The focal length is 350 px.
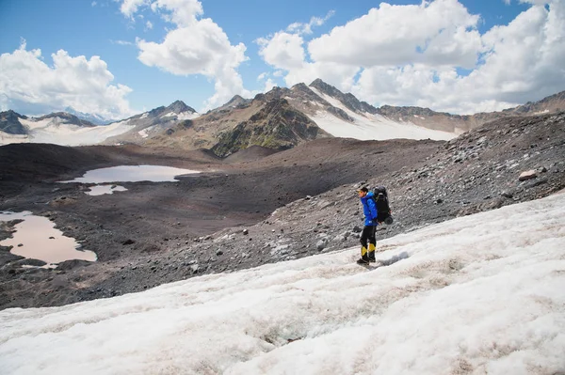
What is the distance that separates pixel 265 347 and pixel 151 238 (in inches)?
1096

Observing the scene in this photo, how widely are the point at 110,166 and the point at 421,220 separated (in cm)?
7101

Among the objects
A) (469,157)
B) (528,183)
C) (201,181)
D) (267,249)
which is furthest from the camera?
(201,181)

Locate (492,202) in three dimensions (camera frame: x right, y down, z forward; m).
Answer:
(9.35, 0.67, 15.39)

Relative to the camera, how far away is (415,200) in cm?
1988

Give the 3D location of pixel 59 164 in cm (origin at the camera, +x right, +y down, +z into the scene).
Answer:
(-4510, -458, 7019)

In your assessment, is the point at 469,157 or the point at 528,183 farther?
the point at 469,157

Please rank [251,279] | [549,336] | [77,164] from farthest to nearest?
[77,164] → [251,279] → [549,336]

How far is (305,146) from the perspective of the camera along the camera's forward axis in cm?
7462

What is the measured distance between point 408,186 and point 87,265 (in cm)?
2354

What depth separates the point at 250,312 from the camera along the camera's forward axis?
25.9 ft

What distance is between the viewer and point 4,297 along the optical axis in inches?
813

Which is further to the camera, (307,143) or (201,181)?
(307,143)

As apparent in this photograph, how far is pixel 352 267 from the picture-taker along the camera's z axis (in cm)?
1084

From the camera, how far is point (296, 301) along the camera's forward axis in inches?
320

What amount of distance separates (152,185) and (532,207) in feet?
172

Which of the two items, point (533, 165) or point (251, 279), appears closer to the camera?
point (251, 279)

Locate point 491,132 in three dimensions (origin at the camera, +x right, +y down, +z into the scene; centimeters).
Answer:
(1514, -396, 2516)

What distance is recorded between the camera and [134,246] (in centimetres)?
2947

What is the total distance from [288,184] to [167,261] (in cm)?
3061

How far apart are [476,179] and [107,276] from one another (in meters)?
22.9

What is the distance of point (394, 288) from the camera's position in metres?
8.17

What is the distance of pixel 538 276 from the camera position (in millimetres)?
6742
